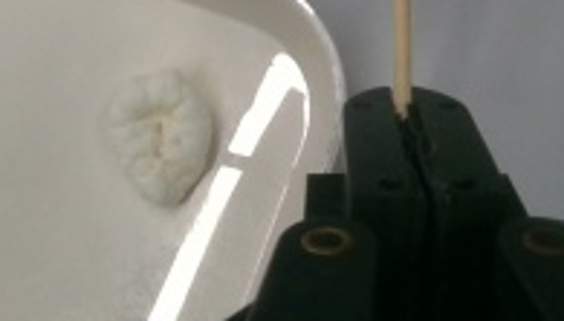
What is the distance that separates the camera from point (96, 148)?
150 millimetres

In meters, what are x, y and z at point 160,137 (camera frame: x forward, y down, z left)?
(0.140, -0.005, 0.026)

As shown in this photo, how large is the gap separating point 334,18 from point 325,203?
7.1cm

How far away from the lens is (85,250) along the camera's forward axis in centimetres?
14.9

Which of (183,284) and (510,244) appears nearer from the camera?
(510,244)

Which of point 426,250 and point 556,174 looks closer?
point 426,250

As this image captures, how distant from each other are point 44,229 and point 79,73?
0.037 m

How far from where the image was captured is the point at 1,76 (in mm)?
154

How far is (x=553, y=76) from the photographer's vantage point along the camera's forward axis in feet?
0.448

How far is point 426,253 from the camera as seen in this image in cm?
8.0

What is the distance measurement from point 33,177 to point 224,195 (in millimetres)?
45

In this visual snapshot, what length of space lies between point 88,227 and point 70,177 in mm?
12

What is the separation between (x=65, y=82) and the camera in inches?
5.99

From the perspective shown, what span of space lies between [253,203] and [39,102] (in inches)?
2.24

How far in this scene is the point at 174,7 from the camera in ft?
0.487

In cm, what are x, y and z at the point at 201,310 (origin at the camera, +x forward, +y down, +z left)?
(14.4, 3.3, 1.8)

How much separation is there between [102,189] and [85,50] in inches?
1.31

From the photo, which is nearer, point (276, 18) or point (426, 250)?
point (426, 250)

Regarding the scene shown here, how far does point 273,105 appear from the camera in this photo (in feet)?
0.471

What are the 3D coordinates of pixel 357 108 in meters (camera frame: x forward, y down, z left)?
(0.101, -0.008, -0.012)

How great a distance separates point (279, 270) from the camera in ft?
0.223
